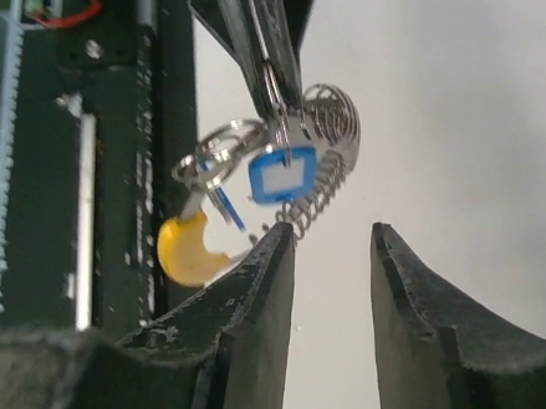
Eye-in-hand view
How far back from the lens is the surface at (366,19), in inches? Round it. 19
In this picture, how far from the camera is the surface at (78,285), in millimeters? 444
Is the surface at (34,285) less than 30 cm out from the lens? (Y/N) N.
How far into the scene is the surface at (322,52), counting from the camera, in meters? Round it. 0.49
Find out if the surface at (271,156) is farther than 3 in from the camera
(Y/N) Y.
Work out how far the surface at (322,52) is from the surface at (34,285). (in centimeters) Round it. 31
